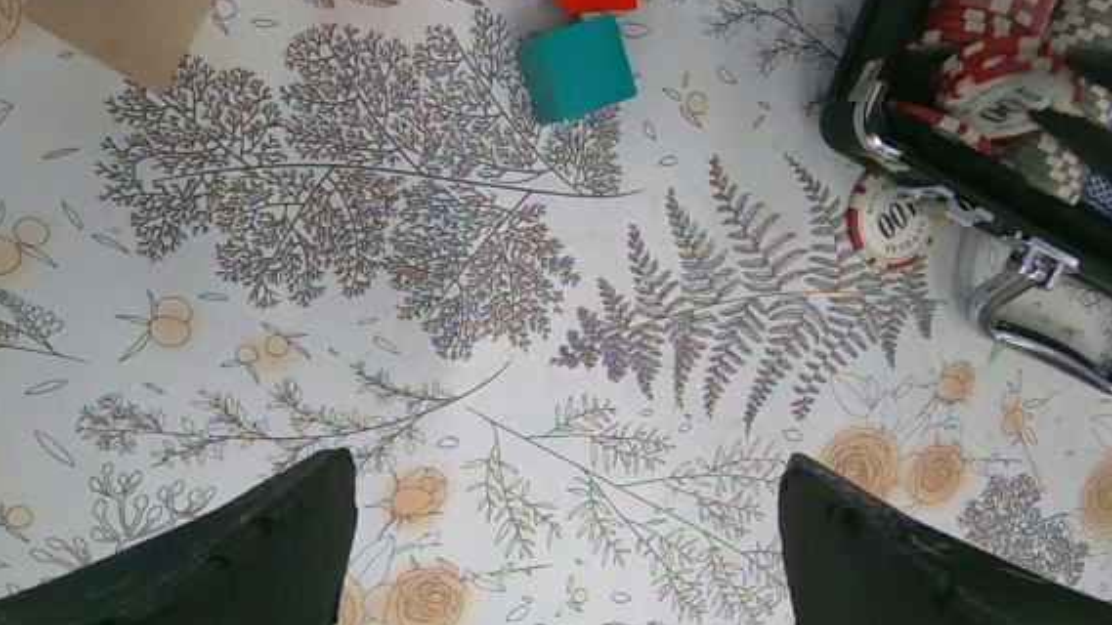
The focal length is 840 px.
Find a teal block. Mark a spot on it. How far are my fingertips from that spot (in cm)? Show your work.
Where the fingertips would meet: at (560, 466), depth ~ 14.9 cm
Teal block: at (577, 69), depth ~ 24.3 cm
Forward = object depth - fingertip depth = 24.3 - 14.9 = 9.4 cm
Right of the fingertips ~ 0.4 cm
Down from the fingertips ~ -10.3 cm
Total distance = sqrt(forward**2 + right**2 + down**2) = sqrt(9.4**2 + 0.4**2 + (-10.3)**2) = 14.0 cm
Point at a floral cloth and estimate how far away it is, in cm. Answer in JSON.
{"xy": [116, 291], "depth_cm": 24.1}
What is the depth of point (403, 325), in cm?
26.8
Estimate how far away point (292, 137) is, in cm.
24.6
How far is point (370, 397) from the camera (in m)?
0.270
